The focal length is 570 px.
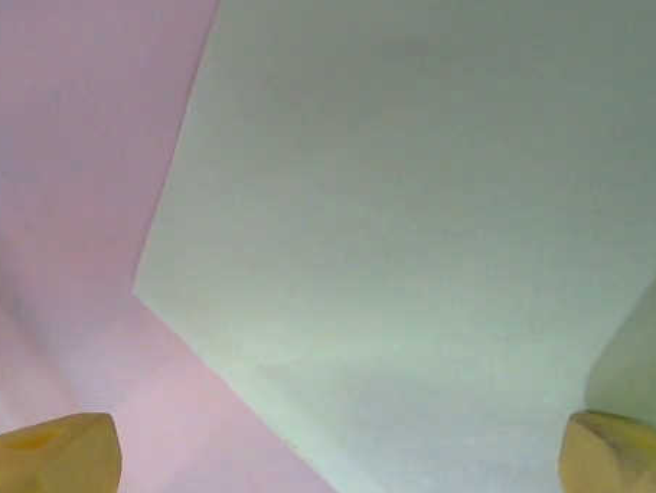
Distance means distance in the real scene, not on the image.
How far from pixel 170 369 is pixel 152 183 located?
0.07 meters

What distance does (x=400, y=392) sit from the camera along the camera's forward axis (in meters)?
0.12

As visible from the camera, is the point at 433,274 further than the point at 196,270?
No

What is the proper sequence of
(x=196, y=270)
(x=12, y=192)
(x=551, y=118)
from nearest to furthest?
(x=551, y=118), (x=196, y=270), (x=12, y=192)

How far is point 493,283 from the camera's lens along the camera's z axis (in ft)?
0.29

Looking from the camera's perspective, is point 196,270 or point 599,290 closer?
point 599,290

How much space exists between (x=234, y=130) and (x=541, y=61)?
5.6cm

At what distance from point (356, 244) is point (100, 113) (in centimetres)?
6.7

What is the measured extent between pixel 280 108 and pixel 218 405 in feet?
0.34

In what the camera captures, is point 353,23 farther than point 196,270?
No

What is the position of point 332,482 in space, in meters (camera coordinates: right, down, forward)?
(0.001, 0.063, 0.152)

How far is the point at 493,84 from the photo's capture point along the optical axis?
0.233 ft

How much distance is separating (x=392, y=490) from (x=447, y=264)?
0.07m

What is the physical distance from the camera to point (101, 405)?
235 mm

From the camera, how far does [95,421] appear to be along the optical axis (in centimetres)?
8.8

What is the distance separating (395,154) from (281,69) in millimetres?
23

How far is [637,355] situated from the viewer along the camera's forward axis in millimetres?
79

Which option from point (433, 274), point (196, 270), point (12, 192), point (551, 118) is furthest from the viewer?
point (12, 192)

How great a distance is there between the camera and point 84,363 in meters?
0.22

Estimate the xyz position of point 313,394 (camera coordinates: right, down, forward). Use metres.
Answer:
(-0.003, 0.035, 0.134)

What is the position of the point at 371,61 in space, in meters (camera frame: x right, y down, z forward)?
(0.006, -0.026, 0.080)

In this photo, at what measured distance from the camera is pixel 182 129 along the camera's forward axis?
0.11m

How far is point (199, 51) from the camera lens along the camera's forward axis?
98 mm
